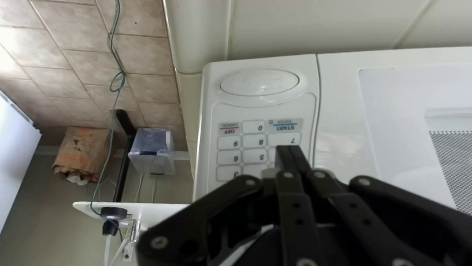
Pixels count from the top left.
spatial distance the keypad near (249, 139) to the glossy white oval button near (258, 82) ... 2 inches
